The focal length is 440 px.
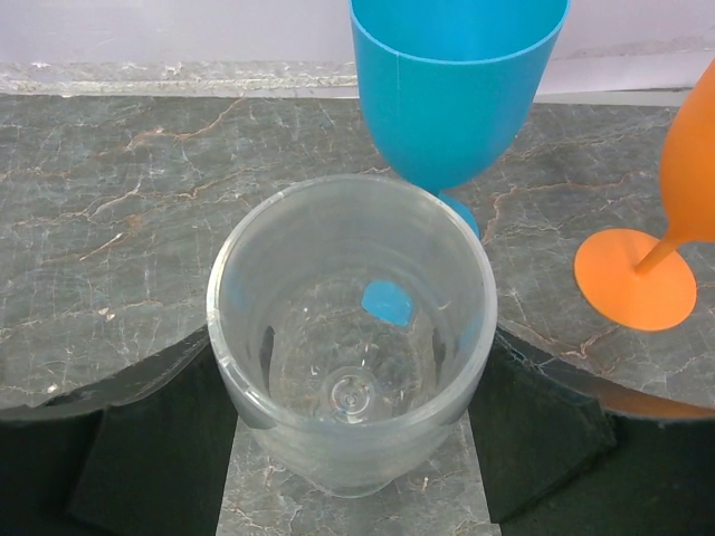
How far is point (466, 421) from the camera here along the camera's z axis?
0.242m

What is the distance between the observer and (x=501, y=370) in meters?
0.104

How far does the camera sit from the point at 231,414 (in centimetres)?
12.4

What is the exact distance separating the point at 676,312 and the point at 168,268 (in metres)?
0.330

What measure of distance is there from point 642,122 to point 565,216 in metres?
0.124

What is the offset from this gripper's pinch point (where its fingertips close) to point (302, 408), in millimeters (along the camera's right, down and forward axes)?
(-18, 32, 4)

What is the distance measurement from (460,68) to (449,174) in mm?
65

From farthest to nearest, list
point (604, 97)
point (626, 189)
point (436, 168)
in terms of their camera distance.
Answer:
1. point (604, 97)
2. point (626, 189)
3. point (436, 168)

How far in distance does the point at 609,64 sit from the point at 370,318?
353 mm

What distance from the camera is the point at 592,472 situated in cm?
6.5

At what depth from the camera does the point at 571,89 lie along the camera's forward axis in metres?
0.383

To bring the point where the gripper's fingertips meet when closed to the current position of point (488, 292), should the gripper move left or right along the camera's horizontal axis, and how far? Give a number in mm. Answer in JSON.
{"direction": "right", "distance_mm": 31}

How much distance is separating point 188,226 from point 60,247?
9.2 cm

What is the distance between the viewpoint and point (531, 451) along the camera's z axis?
0.087 m

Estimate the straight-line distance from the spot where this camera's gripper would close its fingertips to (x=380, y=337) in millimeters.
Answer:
14

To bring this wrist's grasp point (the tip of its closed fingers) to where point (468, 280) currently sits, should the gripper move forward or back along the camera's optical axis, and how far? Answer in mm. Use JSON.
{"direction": "back", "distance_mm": 42}

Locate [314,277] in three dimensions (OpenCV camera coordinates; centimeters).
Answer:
(-1.3, 0.3, 13.7)

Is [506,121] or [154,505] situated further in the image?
[506,121]

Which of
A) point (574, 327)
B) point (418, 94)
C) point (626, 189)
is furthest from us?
point (626, 189)

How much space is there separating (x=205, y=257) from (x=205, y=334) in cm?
20.0

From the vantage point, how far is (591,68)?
14.50 inches

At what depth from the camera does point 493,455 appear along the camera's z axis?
110 mm

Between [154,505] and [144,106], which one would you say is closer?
[154,505]

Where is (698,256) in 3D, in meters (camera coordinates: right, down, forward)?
(0.228, -0.009, 0.288)

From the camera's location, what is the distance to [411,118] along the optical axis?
17.2 cm

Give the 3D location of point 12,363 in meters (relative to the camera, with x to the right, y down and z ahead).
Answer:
(-0.215, 0.059, 0.270)
